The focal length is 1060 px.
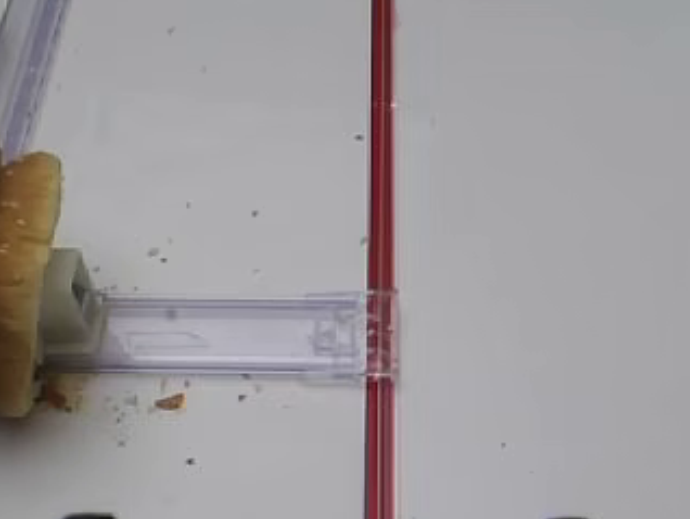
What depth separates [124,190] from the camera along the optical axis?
17.30 inches

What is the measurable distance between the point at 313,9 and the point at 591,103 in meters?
0.140

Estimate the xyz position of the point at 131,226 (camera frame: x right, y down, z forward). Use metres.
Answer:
(-0.086, -0.013, 0.427)

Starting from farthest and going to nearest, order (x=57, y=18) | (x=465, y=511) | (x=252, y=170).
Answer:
(x=57, y=18) > (x=252, y=170) > (x=465, y=511)

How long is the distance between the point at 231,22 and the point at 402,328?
0.637 feet

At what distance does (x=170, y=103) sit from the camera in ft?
1.553

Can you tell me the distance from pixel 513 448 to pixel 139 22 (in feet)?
0.912

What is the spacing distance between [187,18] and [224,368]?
0.201 meters

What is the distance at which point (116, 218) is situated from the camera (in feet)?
1.412

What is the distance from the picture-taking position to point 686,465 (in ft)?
1.170

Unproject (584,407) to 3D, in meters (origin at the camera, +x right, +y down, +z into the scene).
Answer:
(0.084, 0.052, 0.371)

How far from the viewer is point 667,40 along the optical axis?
0.493 metres

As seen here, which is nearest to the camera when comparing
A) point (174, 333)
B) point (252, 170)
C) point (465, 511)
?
point (465, 511)

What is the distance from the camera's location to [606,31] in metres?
0.498

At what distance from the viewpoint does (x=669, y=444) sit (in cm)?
36.2

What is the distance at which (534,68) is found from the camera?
1.584ft

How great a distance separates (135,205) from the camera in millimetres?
434

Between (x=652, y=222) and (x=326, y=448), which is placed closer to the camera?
(x=326, y=448)

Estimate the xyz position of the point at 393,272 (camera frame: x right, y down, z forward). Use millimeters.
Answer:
(19, 5, 409)

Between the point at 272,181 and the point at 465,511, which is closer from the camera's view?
the point at 465,511

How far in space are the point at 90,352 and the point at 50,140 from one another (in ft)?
0.405

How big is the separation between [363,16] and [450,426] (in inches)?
8.85

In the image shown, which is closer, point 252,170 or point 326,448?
point 326,448
